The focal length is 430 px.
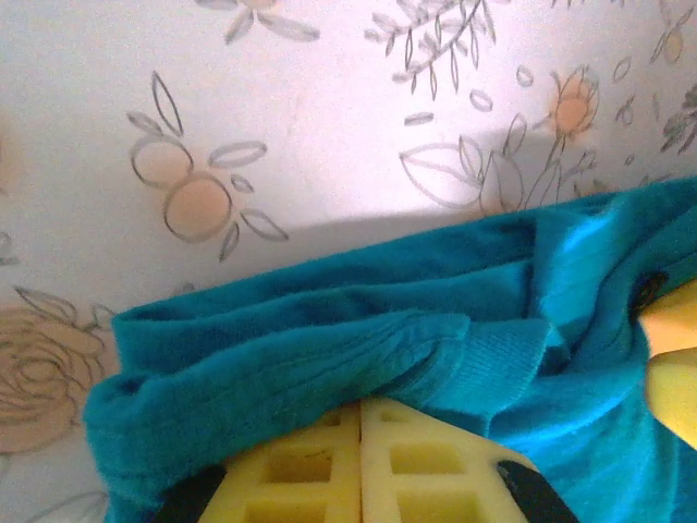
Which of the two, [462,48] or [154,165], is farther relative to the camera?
[462,48]

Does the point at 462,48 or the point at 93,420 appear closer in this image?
the point at 93,420

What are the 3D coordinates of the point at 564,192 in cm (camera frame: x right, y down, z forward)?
(6.2, -2.0, 12.3)

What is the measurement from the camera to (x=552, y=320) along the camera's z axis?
10.4 cm

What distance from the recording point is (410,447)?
7.1 centimetres

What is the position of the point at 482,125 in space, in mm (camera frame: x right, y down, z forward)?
(33, -34, 105)

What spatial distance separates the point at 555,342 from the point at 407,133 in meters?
0.06

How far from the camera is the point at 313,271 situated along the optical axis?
0.295 ft

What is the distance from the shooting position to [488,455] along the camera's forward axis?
0.07 m

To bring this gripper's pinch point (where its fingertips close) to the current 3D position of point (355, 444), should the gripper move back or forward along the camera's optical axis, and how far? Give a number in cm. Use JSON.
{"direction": "back", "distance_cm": 2.4}

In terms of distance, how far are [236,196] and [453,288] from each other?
50 mm

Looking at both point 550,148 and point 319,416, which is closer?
point 319,416

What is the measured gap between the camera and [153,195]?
7.6cm

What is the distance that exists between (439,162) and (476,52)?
27 mm

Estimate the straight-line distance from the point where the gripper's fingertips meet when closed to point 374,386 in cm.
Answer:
1.7

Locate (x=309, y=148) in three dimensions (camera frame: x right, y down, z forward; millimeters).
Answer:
(-9, -23, 87)

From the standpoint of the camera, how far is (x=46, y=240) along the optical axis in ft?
0.23

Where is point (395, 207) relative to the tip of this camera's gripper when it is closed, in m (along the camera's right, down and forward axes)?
(0.008, -0.047, 0.005)

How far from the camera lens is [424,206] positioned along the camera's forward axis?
0.335 feet

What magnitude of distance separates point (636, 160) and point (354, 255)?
0.343 ft

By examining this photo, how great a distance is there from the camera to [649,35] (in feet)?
0.41

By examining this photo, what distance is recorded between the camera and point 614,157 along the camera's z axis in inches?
5.12

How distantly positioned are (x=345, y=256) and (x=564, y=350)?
6.3 cm

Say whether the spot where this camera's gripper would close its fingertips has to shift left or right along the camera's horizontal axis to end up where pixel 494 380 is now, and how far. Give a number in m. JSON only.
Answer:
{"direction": "right", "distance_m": 0.028}

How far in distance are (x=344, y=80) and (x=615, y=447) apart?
0.13m
